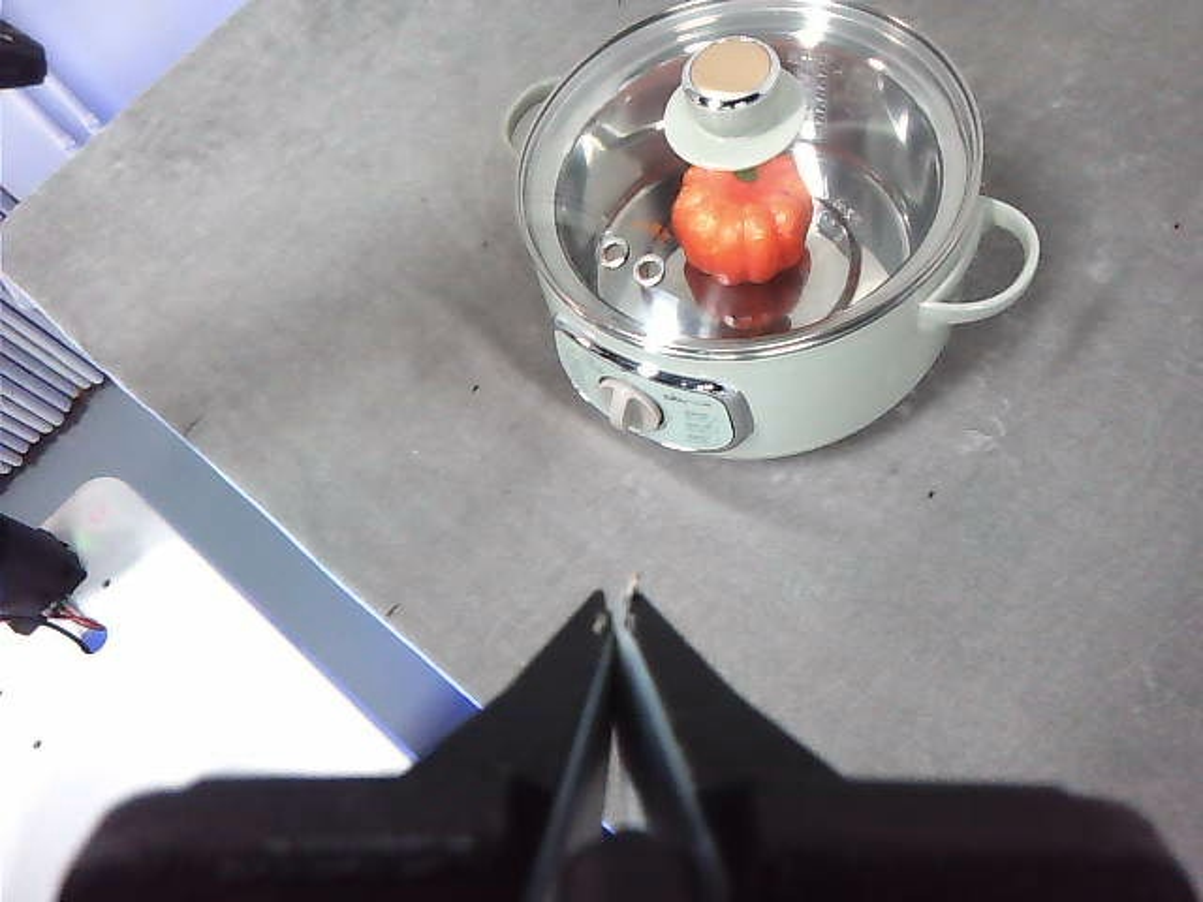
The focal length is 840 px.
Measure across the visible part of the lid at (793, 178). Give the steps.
Physical size ~ 23.8 cm
Edge pixels: (519, 178), (978, 178)
Size in the image = 978 - 519 = 459 px
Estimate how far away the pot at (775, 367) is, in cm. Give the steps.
Physical size ~ 23.7 cm
Edge pixels: (553, 319), (979, 116)
Size in the image = sqrt((979 - 553)**2 + (319 - 116)**2) = 472 px
Distance = focal length * physical size / size in the image = 840 * 23.7 / 472 = 42.2 cm
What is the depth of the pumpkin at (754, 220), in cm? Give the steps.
Physical size ~ 7.6 cm
Edge pixels: (675, 232), (811, 213)
Size in the image = sqrt((811 - 675)**2 + (232 - 213)**2) = 137 px
Distance = focal length * physical size / size in the image = 840 * 7.6 / 137 = 46.6 cm
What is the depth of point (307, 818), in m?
0.05
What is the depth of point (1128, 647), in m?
0.44
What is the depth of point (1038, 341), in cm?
52.0
